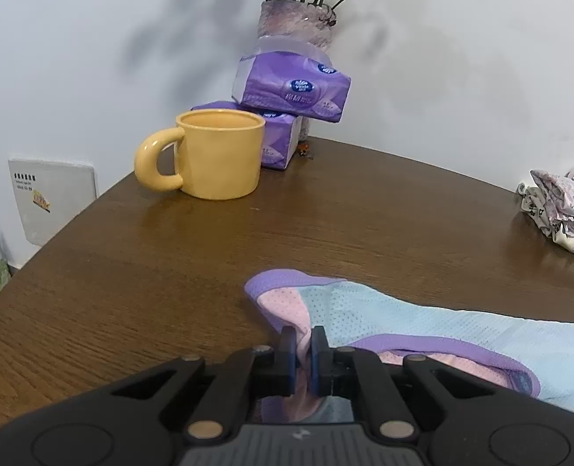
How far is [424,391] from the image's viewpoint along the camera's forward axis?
0.072m

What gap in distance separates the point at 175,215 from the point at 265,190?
110mm

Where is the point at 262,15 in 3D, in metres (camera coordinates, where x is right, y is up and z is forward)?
(-0.043, 0.353, 0.441)

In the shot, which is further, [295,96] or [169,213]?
[295,96]

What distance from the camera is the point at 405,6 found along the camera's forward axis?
18.60 inches

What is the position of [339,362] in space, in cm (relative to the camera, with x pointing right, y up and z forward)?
(1.8, -4.5, 10.7)

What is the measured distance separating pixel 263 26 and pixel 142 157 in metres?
0.320

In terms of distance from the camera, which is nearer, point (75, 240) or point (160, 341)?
point (160, 341)

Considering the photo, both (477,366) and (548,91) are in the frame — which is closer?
(477,366)

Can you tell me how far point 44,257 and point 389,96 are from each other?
600mm

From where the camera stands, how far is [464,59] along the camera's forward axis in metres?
0.498

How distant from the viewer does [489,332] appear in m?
0.204

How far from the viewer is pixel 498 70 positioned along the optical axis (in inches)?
19.28

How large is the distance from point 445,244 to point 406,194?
0.123m

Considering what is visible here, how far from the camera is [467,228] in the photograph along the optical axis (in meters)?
0.373

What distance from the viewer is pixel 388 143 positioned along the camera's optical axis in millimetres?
612

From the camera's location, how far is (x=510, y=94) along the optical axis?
50.6 cm
